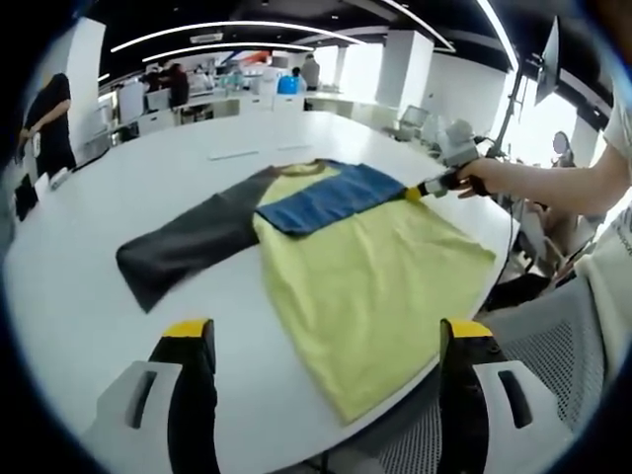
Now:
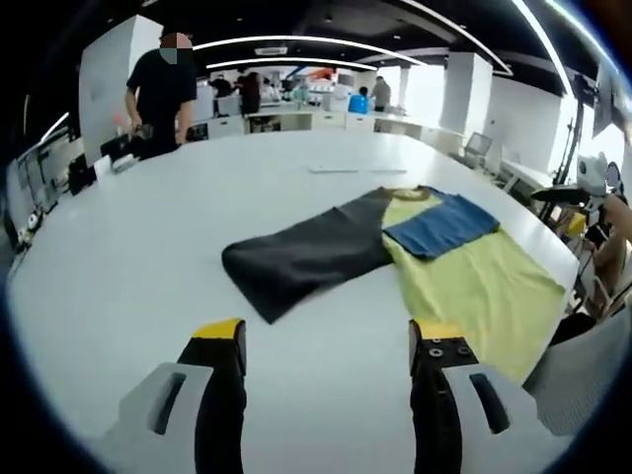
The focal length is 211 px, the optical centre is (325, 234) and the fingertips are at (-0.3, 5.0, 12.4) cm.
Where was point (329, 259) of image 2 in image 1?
[198, 245]
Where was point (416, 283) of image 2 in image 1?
[275, 262]
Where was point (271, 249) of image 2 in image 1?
[151, 243]
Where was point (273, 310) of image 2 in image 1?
[150, 300]
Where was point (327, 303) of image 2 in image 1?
[192, 288]
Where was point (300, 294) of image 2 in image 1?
[170, 282]
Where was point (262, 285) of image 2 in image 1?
[142, 279]
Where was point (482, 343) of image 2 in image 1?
[360, 323]
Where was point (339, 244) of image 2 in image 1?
[211, 230]
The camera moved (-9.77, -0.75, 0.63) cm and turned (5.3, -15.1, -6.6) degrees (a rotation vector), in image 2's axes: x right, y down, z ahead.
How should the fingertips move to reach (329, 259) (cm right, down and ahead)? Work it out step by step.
Same point in image 1: (198, 245)
Lens distortion: too large to triangulate
Estimated depth ≈ 24.1 cm
Right of the camera = (x − centre x) × depth / focal length = (329 − 325) × 24.1 / 211 = 0.5 cm
Down from the camera = (y − centre y) × depth / focal length = (259 − 234) × 24.1 / 211 = 2.9 cm
Offset = (right, down, depth) − fingertips = (0.5, 2.9, 24.1) − (-0.3, 5.0, 12.4) = (0.8, -2.1, 11.7) cm
Between the fingers? no
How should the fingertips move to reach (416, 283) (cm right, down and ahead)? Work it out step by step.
Same point in image 1: (275, 262)
Lens distortion: too large to triangulate
Estimated depth ≈ 21.2 cm
Right of the camera ≈ 10.0 cm
Down from the camera ≈ 5.4 cm
Offset = (right, down, depth) − fingertips = (10.0, 5.4, 21.2) − (-0.3, 5.0, 12.4) = (10.3, 0.4, 8.8) cm
Between the fingers? no
